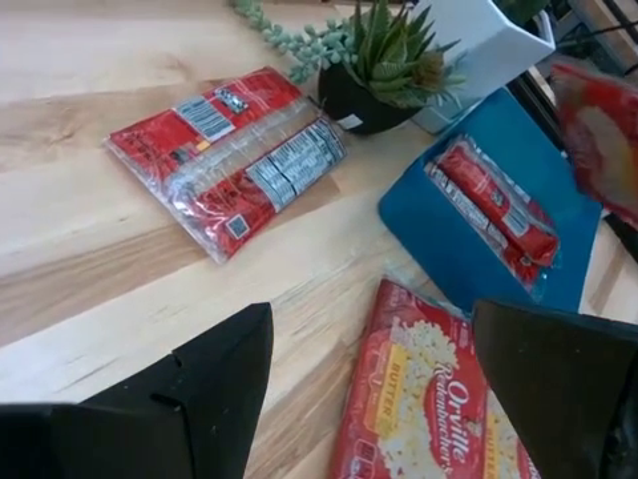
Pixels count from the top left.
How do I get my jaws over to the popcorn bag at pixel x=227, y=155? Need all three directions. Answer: 8.3 centimetres to the left, 1.1 centimetres up, 20.5 centimetres forward
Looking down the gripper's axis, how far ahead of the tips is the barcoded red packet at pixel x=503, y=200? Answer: 26.5 centimetres
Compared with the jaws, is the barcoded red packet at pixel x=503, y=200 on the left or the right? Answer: right
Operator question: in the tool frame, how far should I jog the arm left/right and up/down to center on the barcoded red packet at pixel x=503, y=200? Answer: 13.7 centimetres to the right, 3.6 centimetres down
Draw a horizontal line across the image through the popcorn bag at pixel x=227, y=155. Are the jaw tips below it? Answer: yes
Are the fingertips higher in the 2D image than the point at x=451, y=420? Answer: yes
